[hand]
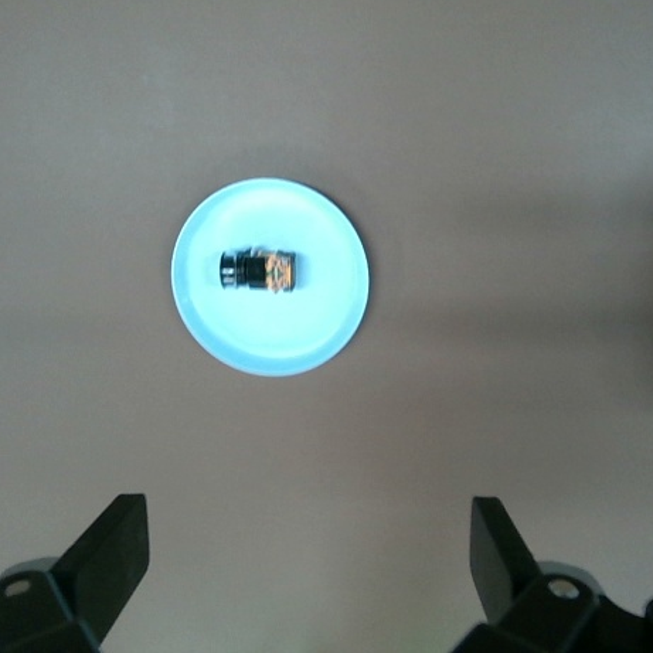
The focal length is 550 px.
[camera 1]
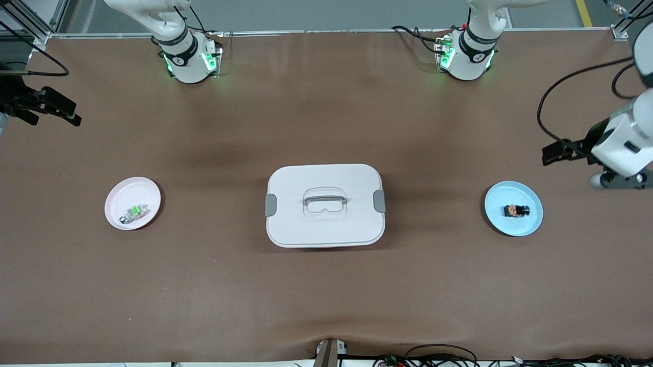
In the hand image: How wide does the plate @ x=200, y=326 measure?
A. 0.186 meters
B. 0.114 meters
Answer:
A.
